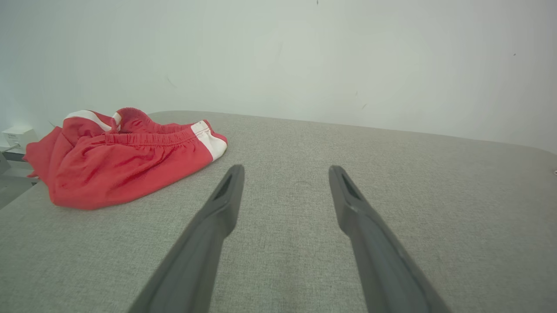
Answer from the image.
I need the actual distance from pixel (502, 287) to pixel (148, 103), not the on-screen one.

0.819 m

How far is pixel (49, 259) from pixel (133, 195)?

0.088 m

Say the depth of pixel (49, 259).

0.179 m

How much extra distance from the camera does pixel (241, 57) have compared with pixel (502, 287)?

0.381 m

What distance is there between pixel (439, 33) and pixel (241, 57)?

0.517 m

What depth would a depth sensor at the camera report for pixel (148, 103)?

0.633 m

